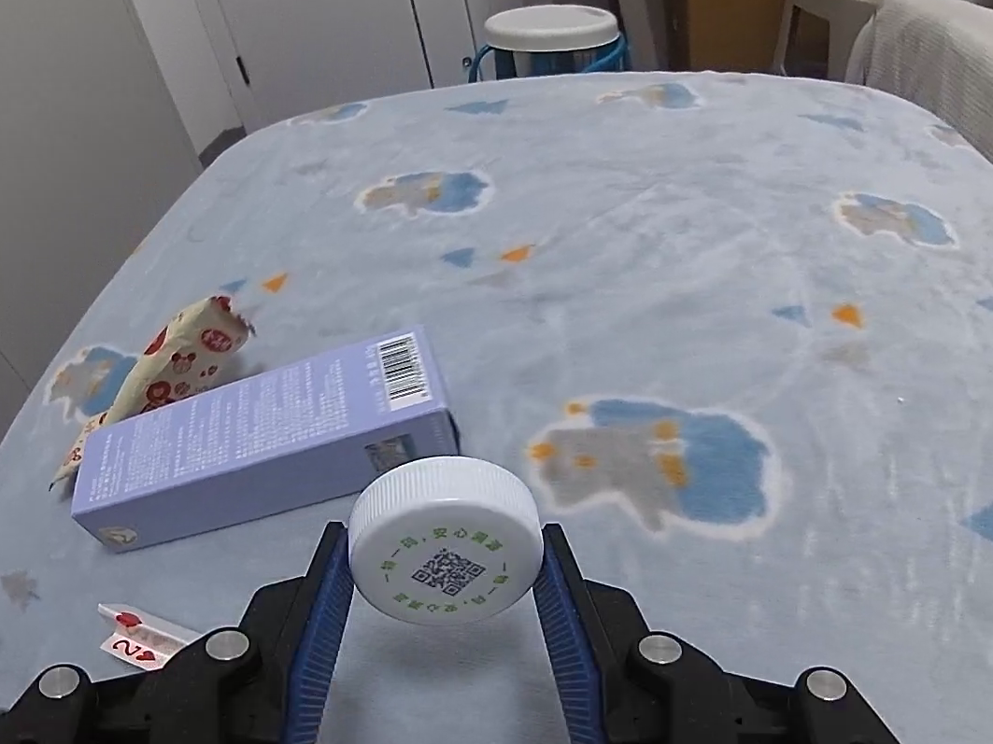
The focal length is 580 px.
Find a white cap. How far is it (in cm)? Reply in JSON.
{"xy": [445, 534], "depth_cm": 10.4}
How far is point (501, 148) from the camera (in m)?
0.37
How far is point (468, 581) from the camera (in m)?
0.11
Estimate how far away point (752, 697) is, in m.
0.07
